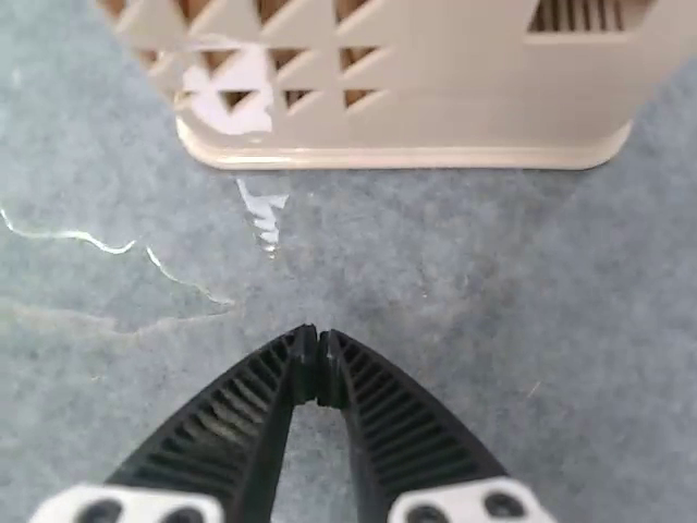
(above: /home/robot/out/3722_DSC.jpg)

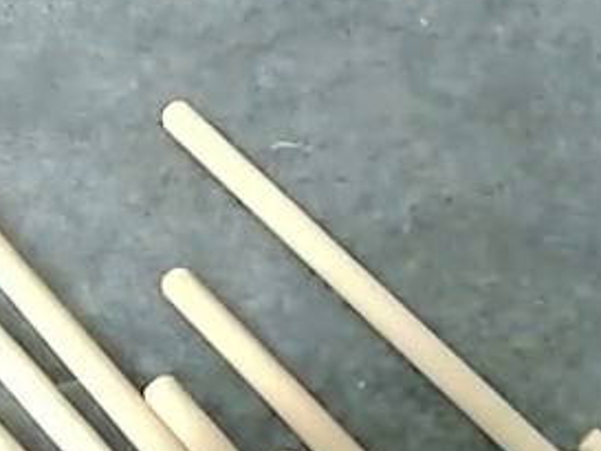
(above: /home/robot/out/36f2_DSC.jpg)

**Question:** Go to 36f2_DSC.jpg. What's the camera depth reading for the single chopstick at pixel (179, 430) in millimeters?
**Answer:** Approximately 145 mm.

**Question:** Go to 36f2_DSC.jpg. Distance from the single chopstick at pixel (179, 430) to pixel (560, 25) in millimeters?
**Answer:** Straight line: 94 mm.

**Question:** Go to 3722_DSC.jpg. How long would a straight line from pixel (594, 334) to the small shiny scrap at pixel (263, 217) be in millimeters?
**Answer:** About 104 mm apart.

